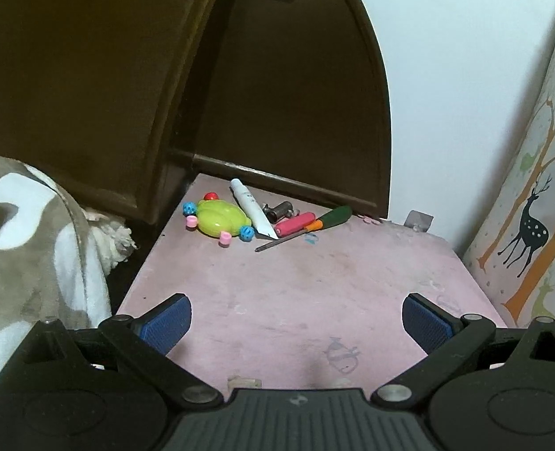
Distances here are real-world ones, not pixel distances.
- How far does point [393, 42] sit from point [27, 312]?
- Estimated: 22 inches.
- What's the camera depth reading for point [289, 165]?
- Estimated at 20 inches.
- In three-dimensional space, how far apart are point [289, 165] and point [50, 232]?
- The distance is about 14 inches.
- From where the camera is, is point [393, 42] the more distant one compared to point [50, 232]?
- Yes.
- Quick one: how much further out is point [79, 11] than point [27, 312]?
- The gap is 3 inches.
- From the camera, how far is point [34, 114]?
- Estimated at 12 inches.
- What's the camera depth reading for point [171, 291]?
- 11 inches, roughly.
